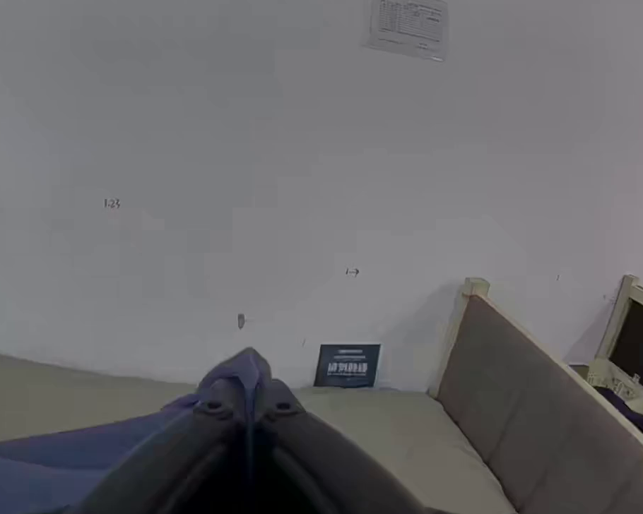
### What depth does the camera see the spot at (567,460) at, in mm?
603 mm

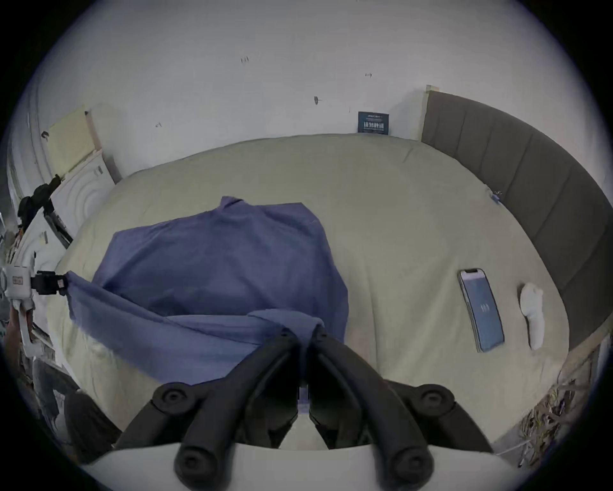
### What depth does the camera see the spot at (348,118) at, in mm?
797 mm

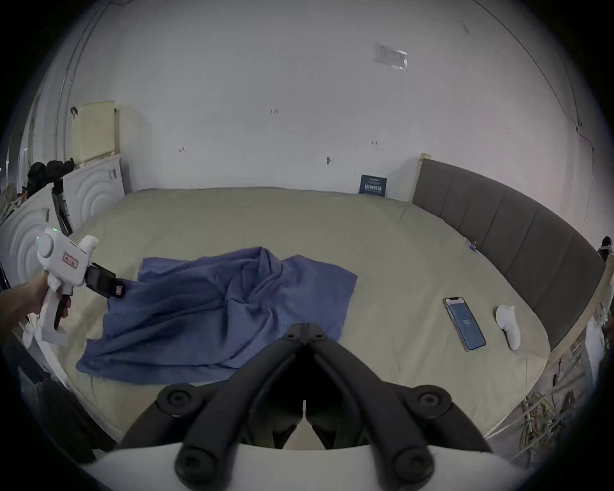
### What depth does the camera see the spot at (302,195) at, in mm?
920 mm

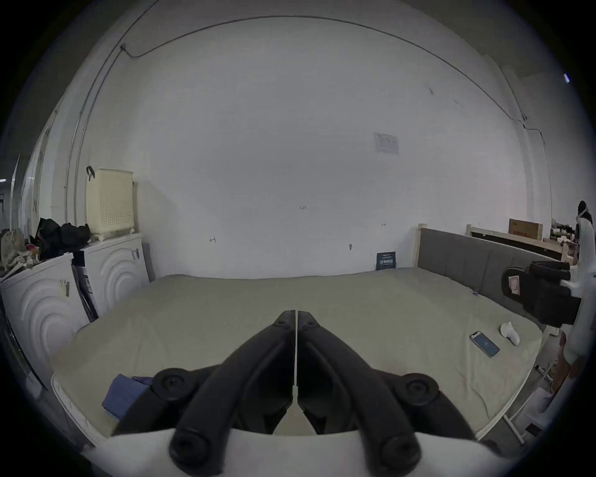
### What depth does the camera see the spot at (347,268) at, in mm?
1250 mm

